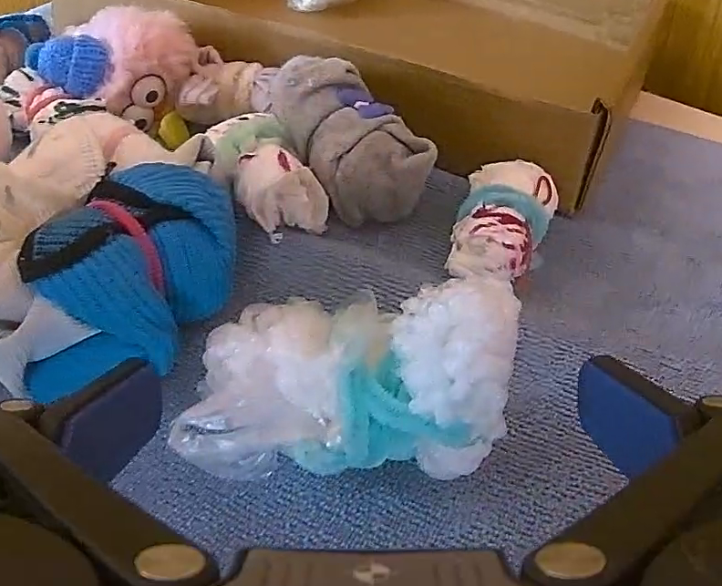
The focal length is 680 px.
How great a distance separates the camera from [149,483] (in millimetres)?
149

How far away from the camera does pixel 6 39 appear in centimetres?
25.3

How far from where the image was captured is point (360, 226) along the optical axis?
22.0 centimetres

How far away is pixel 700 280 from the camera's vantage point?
21.1 cm

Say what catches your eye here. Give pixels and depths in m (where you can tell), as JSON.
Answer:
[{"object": "black strap", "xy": [87, 258]}, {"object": "turquoise cord", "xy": [374, 387]}, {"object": "grey roll", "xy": [364, 151], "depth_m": 0.200}]

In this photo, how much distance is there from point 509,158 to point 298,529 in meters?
0.148

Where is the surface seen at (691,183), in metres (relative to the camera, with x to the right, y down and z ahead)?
(0.140, -0.043, 0.260)

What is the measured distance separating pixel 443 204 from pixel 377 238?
0.100 feet

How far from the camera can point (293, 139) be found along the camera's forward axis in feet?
0.694

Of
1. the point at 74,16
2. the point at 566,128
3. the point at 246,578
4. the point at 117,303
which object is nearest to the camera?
the point at 246,578

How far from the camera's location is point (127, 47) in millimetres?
234

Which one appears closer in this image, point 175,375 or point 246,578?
point 246,578

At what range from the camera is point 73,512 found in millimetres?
66

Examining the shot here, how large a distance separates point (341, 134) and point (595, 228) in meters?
0.097

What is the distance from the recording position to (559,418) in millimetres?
171

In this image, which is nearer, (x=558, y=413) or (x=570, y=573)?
(x=570, y=573)

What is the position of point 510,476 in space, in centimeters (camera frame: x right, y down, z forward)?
(3.6, 4.5, 15.8)

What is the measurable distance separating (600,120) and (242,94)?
125 millimetres
